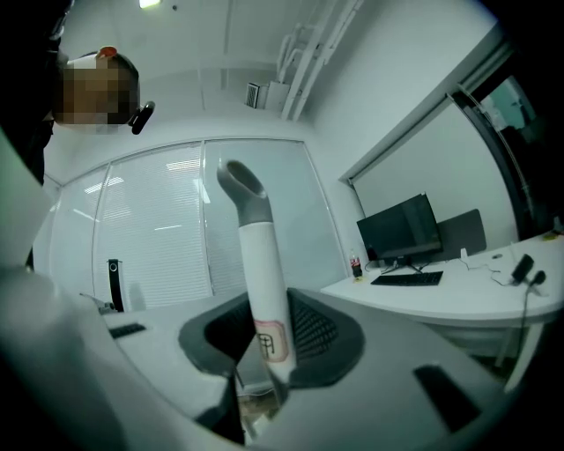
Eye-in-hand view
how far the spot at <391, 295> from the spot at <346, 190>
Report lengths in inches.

Best guess: 46.4 in.

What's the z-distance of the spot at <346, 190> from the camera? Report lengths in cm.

139.2 cm or so.

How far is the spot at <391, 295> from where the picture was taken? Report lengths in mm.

Around 510 mm.

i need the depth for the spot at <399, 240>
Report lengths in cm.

The spot at <399, 240> sits about 72.7 cm away.

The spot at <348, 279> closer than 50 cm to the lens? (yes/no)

no

